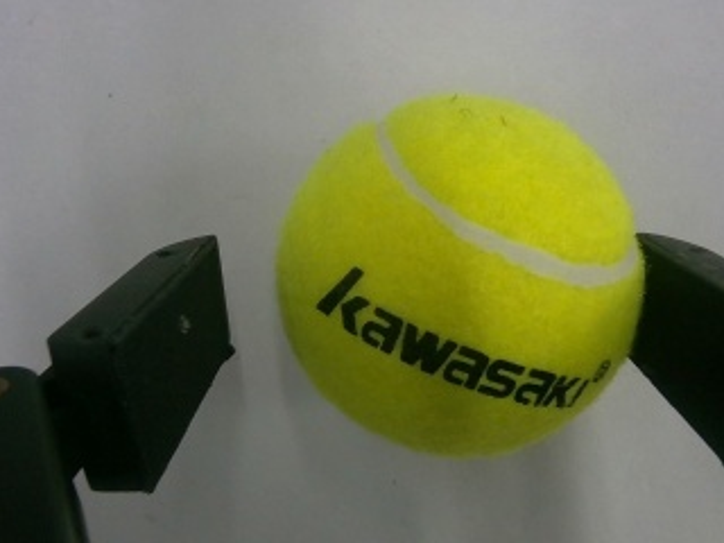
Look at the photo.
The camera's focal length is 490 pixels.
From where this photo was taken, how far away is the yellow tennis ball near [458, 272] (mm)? Maybe 63 millimetres.
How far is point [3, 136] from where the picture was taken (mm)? 138 millimetres from the camera.
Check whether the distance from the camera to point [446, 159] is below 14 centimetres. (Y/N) Y
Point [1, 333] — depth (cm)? About 13.7 centimetres.
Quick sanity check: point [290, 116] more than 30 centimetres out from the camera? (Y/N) N
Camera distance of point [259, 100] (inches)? 5.3 inches.
